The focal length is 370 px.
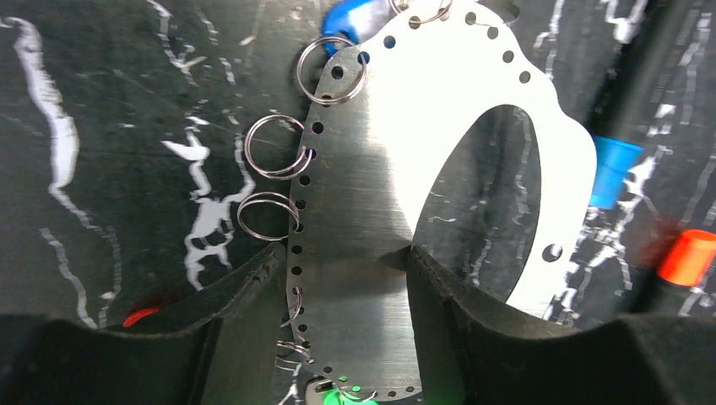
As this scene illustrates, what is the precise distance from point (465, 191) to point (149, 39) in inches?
5.28

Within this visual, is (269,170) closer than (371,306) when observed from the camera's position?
Yes

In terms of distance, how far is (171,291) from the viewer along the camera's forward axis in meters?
0.142

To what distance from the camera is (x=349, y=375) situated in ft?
0.553

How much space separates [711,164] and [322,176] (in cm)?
24.1

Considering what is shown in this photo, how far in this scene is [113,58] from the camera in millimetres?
107

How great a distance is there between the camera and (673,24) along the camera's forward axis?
0.151 m

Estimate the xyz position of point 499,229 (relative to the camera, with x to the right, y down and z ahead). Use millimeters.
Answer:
(74, 12, 183)

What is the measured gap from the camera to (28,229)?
0.386ft

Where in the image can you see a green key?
[336,397]

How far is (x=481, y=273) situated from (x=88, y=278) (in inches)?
6.89

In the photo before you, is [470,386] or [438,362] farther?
[438,362]

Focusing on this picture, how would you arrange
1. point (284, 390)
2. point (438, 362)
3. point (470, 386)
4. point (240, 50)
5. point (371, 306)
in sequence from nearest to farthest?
point (470, 386)
point (438, 362)
point (240, 50)
point (371, 306)
point (284, 390)

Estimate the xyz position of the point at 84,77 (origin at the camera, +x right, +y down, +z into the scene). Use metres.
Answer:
(-0.079, -0.038, 0.106)

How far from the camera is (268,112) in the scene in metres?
0.127

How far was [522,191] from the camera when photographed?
0.584 feet

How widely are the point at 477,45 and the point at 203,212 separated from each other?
0.111 metres

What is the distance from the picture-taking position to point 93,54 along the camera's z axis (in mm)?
105
